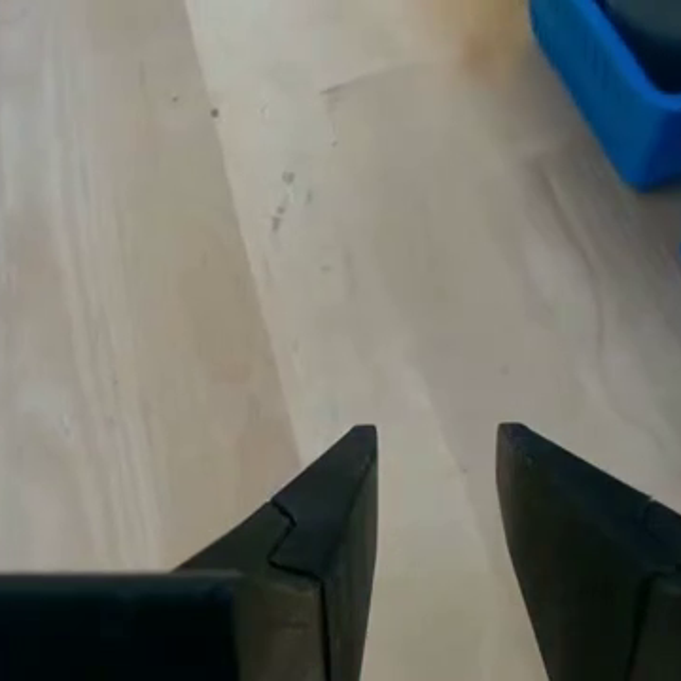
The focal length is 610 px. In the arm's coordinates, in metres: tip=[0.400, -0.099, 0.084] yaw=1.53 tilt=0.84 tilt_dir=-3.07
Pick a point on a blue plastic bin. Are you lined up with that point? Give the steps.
Blue plastic bin: at (634, 114)
Where the gripper would land if lowered vertically: (446, 532)
Offset right in the picture ≈ 0.063 m
Offset up in the picture ≈ 0.110 m
Picture right, in the arm's axes = (cos(yaw), sin(yaw)) = (cos(1.53), sin(1.53)) = (0.041, 0.999)
Picture up, in the arm's axes = (-sin(yaw), cos(yaw)) = (-0.999, 0.041)
Move = offset right × picture right + offset up × picture up = 0.063 × (0.041, 0.999) + 0.110 × (-0.999, 0.041) = (-0.107, 0.067) m
Target = tip + move = (0.400, -0.099) + (-0.107, 0.067) = (0.293, -0.032) m
Distance to move = √((-0.107)² + 0.067²) = 0.126 m
Lined up (within 0.02 m)? 0.126 ≥ 0.02, so no
